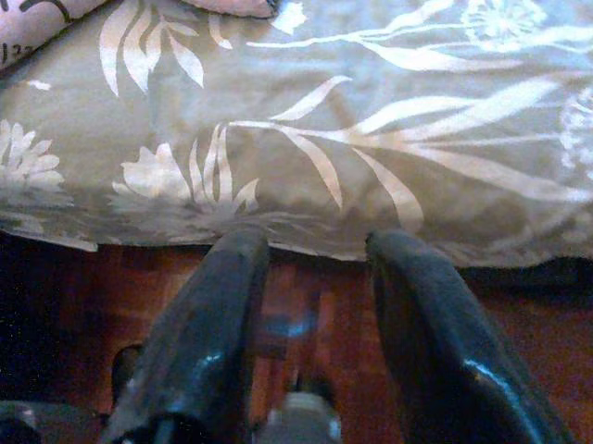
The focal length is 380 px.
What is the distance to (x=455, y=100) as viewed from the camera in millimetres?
290

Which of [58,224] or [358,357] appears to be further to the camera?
[358,357]

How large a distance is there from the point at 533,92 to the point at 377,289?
0.29 metres

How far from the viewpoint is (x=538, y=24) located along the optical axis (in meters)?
0.30

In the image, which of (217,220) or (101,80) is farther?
(217,220)

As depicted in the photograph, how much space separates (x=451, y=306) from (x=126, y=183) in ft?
1.01

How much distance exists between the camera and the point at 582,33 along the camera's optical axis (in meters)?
0.29

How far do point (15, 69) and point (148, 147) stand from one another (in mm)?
118

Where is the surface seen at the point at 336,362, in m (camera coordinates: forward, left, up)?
(0.680, -0.079, -0.263)

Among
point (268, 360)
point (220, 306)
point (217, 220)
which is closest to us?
point (220, 306)

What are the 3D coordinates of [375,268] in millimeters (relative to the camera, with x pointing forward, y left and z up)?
(91, -20, -12)

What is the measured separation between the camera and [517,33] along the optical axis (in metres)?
0.29

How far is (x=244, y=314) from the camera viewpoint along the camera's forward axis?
61 mm

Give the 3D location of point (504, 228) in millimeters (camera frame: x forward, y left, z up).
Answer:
(320, -184, -8)

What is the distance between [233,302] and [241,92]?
0.848ft

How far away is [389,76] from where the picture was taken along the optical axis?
291 millimetres

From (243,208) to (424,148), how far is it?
0.535ft

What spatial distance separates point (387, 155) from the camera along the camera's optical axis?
0.971ft

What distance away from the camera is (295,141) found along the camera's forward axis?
295 mm

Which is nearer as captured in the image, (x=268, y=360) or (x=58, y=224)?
(x=58, y=224)

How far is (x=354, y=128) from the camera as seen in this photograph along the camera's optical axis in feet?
0.96

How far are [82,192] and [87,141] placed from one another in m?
0.05

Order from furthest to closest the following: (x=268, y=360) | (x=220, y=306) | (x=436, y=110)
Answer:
1. (x=268, y=360)
2. (x=436, y=110)
3. (x=220, y=306)
